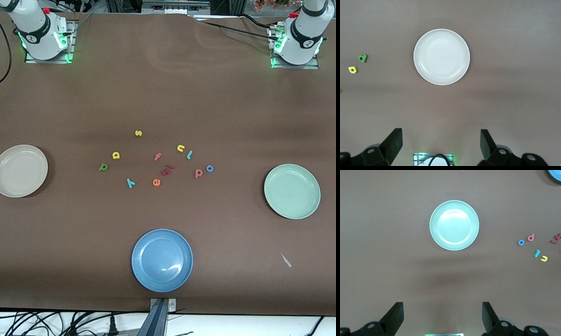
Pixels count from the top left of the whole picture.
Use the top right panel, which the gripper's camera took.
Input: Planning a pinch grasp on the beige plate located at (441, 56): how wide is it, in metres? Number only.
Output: 0.198
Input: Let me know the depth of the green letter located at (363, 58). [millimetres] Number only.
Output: 483
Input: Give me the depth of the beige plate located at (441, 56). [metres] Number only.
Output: 0.486
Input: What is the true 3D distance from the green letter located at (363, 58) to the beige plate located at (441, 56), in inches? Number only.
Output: 11.3
